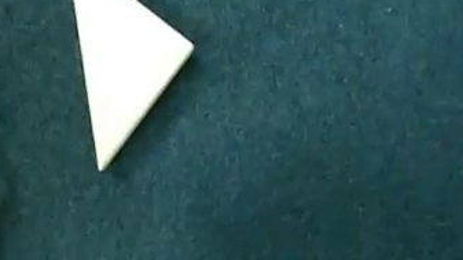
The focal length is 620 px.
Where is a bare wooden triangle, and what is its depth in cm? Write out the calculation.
Pixel: (122, 48)
Opposite edges: (80, 58), (190, 41)
Size in the image = sqrt((190 - 80)^2 + (58 - 41)^2) = 111 px
Physical size ≈ 2.4 cm
Depth = focal length * physical size / size in the image = 620 * 2.4 / 111 = 13.4 cm
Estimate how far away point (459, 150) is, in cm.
14.6
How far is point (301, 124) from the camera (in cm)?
14.5
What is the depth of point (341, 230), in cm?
14.8
